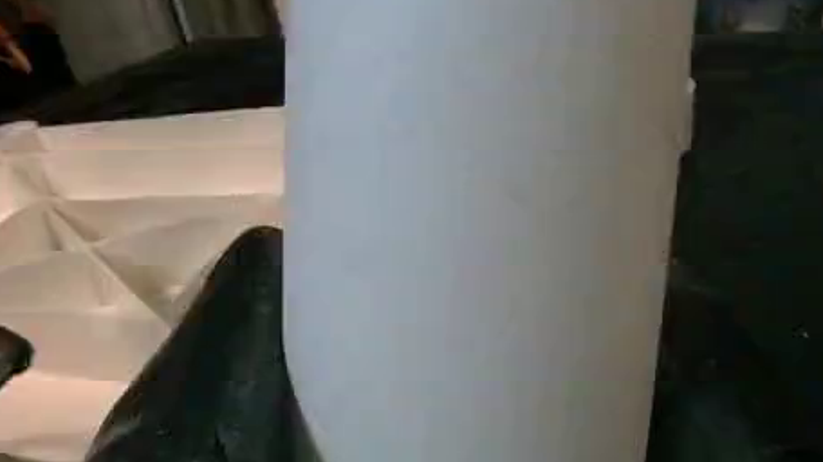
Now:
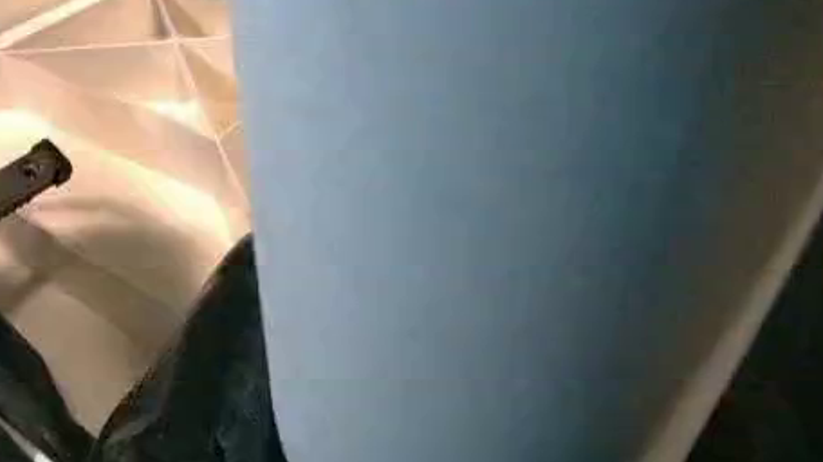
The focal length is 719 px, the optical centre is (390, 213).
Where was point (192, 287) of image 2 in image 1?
out of view
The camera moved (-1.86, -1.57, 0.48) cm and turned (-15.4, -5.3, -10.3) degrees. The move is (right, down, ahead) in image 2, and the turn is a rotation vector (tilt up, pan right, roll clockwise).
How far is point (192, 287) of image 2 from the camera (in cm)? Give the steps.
In image 1: out of view, so can't triangulate
Estimated depth ≈ 27.5 cm
